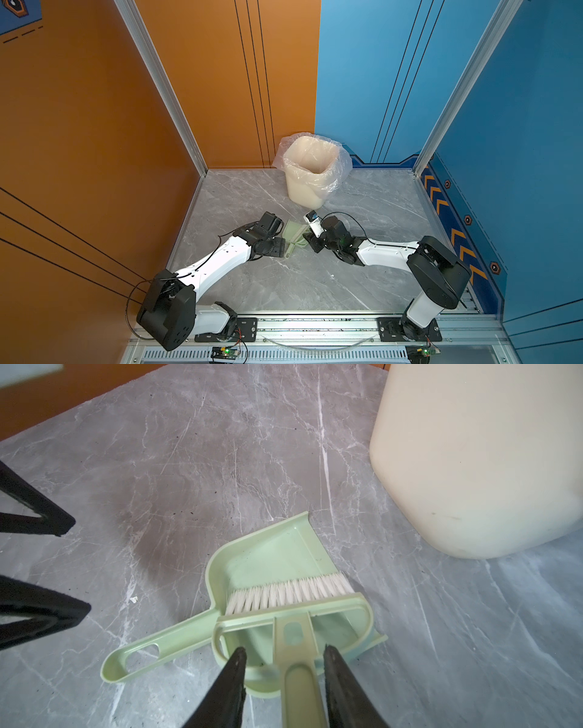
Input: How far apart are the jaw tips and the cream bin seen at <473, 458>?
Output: 16.4 centimetres
